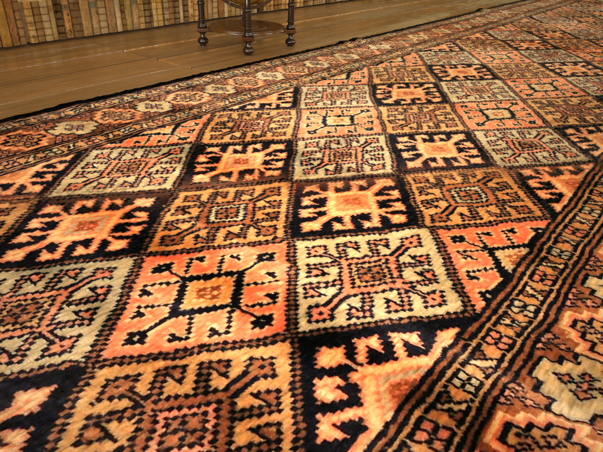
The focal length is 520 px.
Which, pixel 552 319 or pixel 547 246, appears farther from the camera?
pixel 547 246

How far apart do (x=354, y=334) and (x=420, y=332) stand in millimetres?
260

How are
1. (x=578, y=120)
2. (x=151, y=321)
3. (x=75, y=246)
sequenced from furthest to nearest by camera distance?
(x=578, y=120), (x=75, y=246), (x=151, y=321)

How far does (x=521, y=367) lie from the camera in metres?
1.88

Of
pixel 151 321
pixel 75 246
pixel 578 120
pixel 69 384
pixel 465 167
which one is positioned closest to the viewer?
pixel 69 384

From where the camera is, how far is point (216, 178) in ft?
10.4

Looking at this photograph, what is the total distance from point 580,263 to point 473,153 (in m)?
1.37

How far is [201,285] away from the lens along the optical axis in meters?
2.24

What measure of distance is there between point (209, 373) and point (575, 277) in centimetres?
169

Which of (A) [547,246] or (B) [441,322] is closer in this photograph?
(B) [441,322]

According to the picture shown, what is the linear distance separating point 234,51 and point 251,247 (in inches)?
178

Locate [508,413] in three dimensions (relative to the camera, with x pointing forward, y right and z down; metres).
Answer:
(1.70, 0.67, 0.58)

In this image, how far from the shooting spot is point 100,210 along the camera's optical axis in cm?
276

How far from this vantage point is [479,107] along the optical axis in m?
4.61

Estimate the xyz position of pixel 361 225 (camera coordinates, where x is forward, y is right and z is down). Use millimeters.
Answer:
(2728, 312, -59)

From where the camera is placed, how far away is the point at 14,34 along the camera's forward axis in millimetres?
5991

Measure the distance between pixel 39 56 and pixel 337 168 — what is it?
4247 mm

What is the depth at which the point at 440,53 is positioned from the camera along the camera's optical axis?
21.3 feet

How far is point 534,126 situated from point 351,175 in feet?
6.29

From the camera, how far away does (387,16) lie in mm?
9259

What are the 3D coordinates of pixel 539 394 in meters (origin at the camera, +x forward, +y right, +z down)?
(1.77, 0.81, 0.53)

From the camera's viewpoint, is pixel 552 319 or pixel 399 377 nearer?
pixel 399 377

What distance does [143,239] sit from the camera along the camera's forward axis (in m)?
2.54
